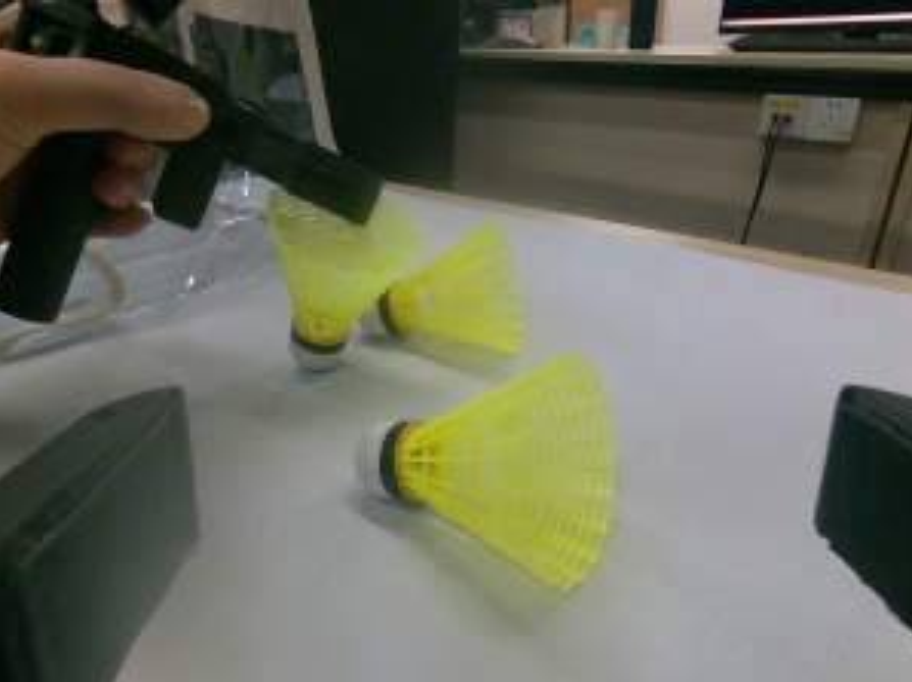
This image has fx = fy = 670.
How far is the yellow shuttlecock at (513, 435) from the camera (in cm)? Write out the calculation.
Real size ≈ 5.6 cm
Edges: (466, 526), (554, 359)
Apparent size = √((554 - 466)² + (526 - 359)²) = 189 px
Distance from the camera = focal length · real size / apparent size = 670 · 5.6 / 189 = 19.9 cm
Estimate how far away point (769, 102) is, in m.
1.391
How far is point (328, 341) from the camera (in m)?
0.294
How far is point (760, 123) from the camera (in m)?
1.417
